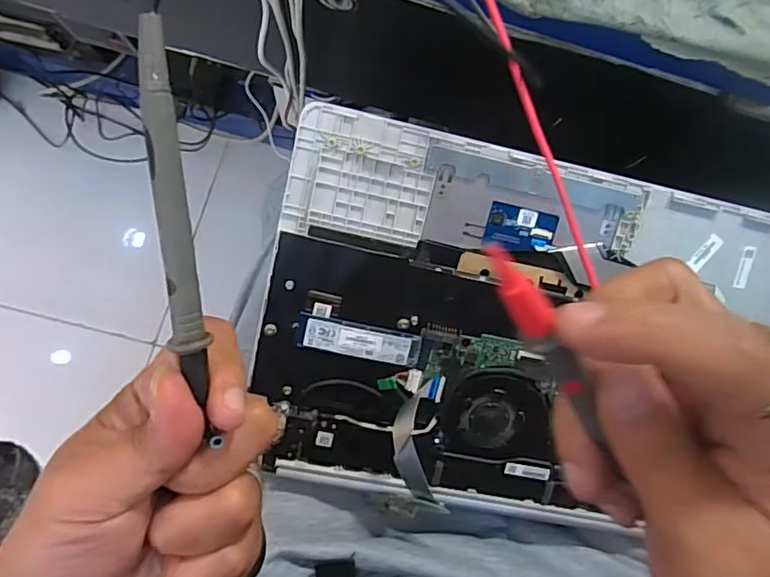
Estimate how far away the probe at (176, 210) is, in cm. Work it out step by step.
Edges: (151, 12), (195, 401)
Physical size ~ 13.1 cm
Apparent size = sqrt((195 - 151)**2 + (401 - 12)**2) = 391 px
Focal length ~ 560 px
Distance from the camera = focal length * physical size / apparent size = 560 * 13.1 / 391 = 18.8 cm
